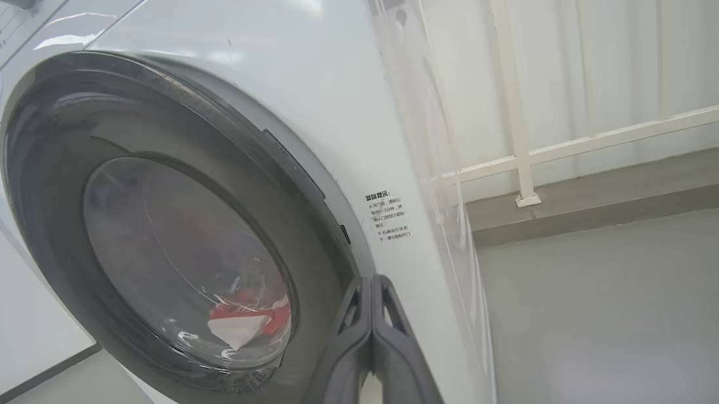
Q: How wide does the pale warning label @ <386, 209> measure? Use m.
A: Best guess: 0.029 m.
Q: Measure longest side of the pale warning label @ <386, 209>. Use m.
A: Probably 0.044 m.
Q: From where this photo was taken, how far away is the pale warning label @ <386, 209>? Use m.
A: The pale warning label @ <386, 209> sits about 0.266 m away.
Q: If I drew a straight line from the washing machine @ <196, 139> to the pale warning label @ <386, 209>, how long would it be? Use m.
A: Looks like 0.155 m.
